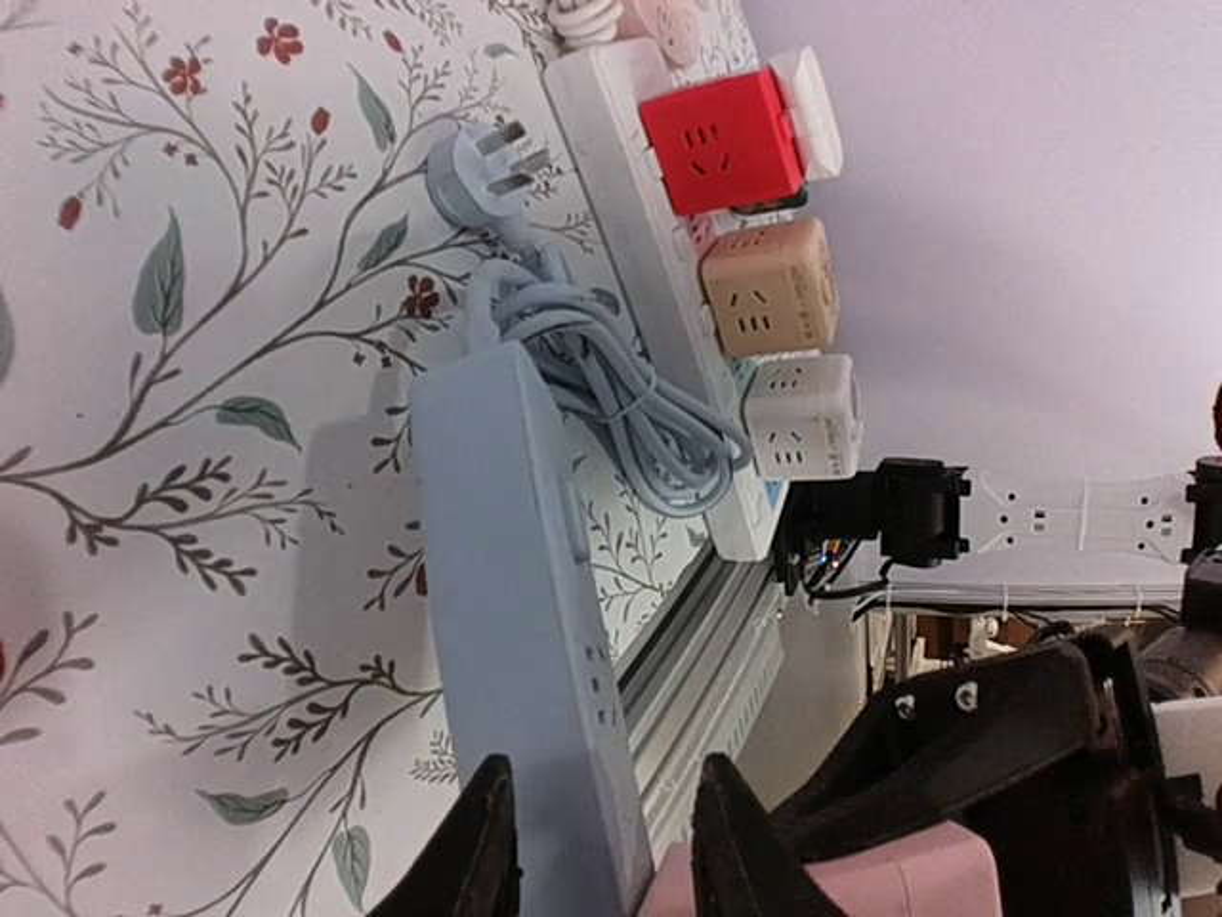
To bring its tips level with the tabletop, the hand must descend 10.7 cm.
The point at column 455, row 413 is 6.2 cm above the tabletop.
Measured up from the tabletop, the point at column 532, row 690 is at 8.7 cm.
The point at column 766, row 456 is 3.9 cm above the tabletop.
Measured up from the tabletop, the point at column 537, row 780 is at 9.0 cm.
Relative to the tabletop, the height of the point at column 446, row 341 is 0.0 cm.
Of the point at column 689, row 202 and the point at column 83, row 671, the point at column 83, row 671 is lower.
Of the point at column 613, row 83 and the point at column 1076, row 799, the point at column 1076, row 799 is higher.
